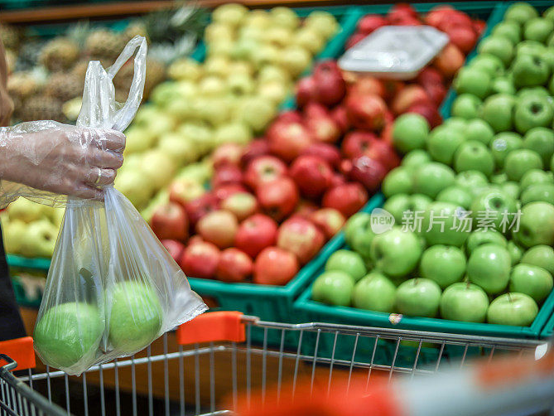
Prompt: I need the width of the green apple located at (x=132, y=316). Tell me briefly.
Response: Around 8.2 cm across.

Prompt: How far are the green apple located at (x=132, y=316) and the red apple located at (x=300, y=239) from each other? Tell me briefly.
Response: The distance is about 55.3 cm.

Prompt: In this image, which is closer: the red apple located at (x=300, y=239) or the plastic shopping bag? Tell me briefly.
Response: It looks like the plastic shopping bag is nearer.

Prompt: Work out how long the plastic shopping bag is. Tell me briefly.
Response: Around 36.7 cm long.

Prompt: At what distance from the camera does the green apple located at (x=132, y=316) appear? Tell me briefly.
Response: The camera is 100.9 cm from the green apple located at (x=132, y=316).

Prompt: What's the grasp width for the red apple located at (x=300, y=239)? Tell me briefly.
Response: 7.6 cm

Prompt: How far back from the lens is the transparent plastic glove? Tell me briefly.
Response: It's 99.0 cm away.

